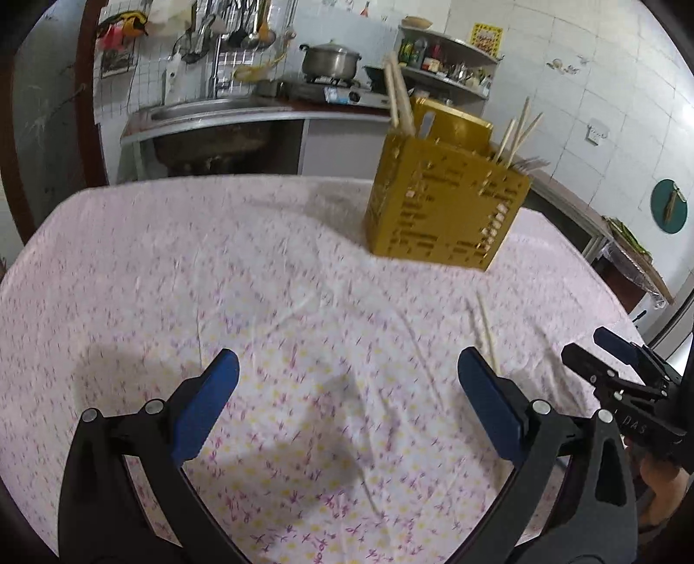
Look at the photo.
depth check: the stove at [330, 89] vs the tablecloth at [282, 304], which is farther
the stove
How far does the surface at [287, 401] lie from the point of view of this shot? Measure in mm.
152mm
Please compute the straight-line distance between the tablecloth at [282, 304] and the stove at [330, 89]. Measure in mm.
981mm
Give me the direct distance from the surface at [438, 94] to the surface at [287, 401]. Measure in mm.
2181mm
